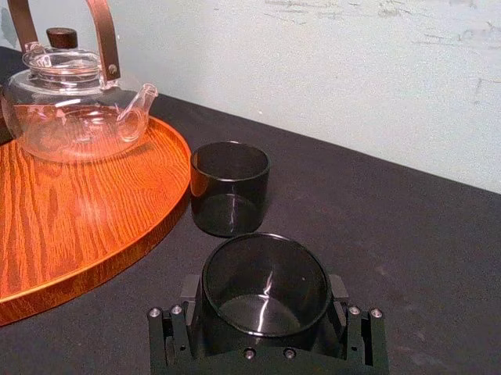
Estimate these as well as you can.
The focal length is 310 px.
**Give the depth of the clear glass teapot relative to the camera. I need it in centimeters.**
29.5

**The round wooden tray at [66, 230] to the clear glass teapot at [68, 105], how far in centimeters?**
12.6

